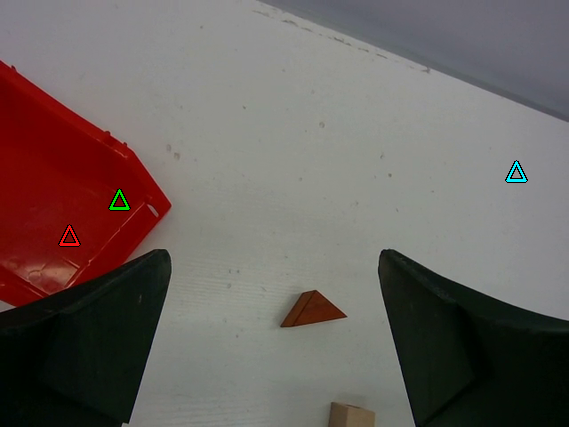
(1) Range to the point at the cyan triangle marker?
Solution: 56.6 centimetres.
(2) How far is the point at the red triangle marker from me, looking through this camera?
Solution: 28.6 centimetres.
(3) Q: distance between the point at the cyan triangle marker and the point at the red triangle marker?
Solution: 63.1 centimetres.
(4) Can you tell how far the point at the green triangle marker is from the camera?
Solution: 30.9 centimetres.
